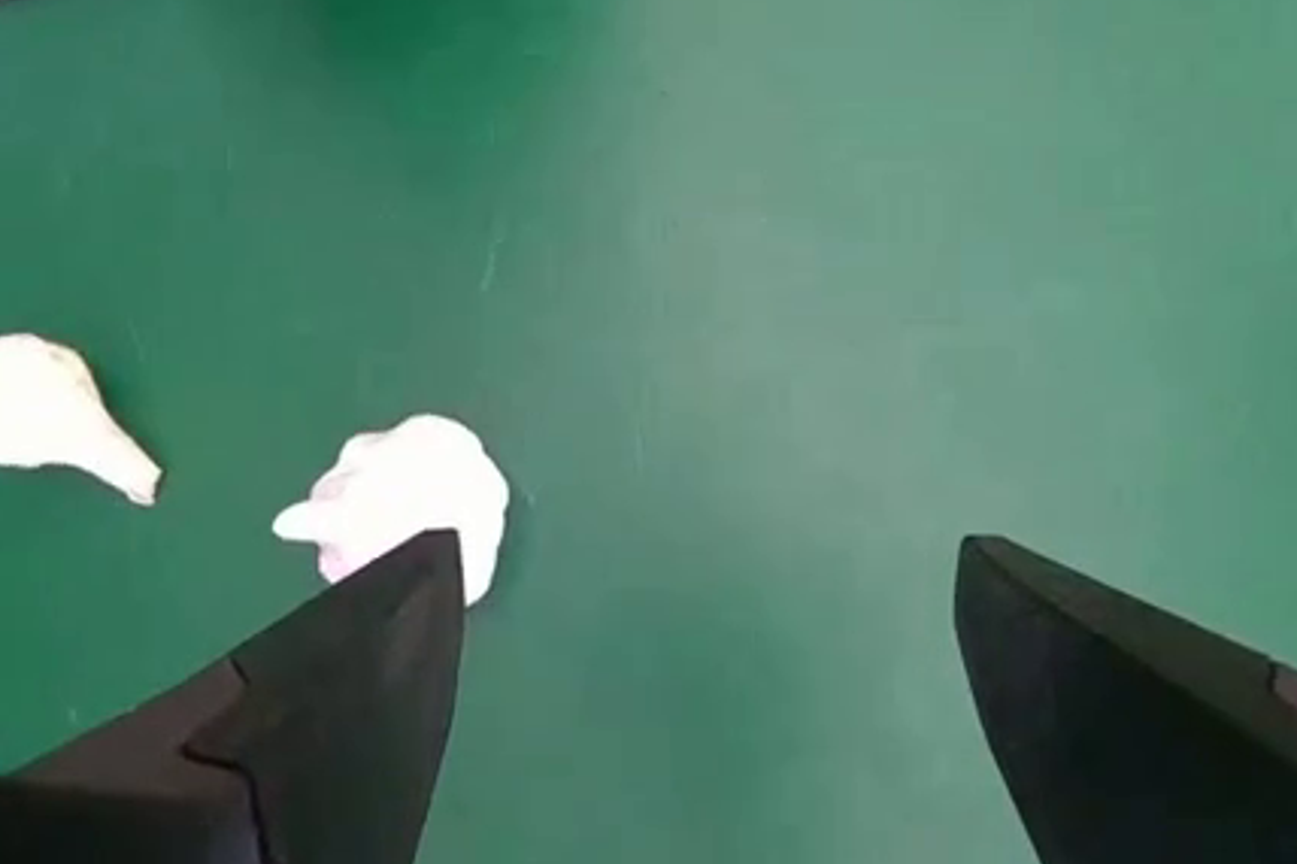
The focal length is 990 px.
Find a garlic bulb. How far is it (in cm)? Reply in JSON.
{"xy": [25, 413], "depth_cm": 28.8}
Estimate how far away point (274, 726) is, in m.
0.064
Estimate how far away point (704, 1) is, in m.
0.325
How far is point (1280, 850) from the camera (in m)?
0.061
